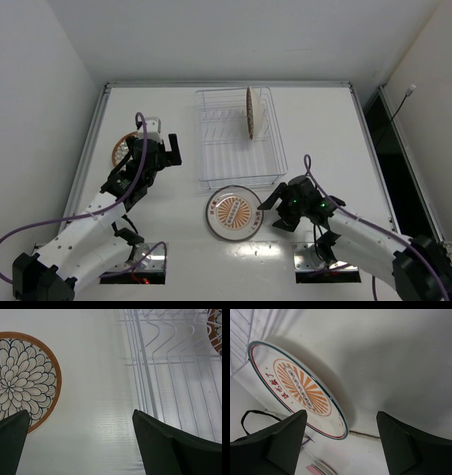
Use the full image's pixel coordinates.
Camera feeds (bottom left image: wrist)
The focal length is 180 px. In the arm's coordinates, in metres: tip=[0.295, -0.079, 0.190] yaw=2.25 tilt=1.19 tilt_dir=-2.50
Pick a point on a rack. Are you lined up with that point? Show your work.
Rack: at (166, 352)
Spot straight below the gripper: (75, 433)
Offset right in the picture ≈ 0.198 m
Offset up in the picture ≈ 0.172 m
Picture right, in the arm's axes = (cos(yaw), sin(yaw)) = (cos(2.25), sin(2.25)) = (-0.628, 0.778)
Picture up, in the arm's axes = (-sin(yaw), cos(yaw)) = (-0.778, -0.628)
Move = offset right * picture right + offset up * picture up = 0.198 * (-0.628, 0.778) + 0.172 * (-0.778, -0.628) = (-0.258, 0.046) m
New position = tip + move = (0.295, -0.079) + (-0.258, 0.046) = (0.037, -0.033) m
Distance to move = sqrt((-0.258)^2 + 0.046^2) = 0.262 m
Lined up (within 0.02 m)? 0.262 >= 0.02, so no
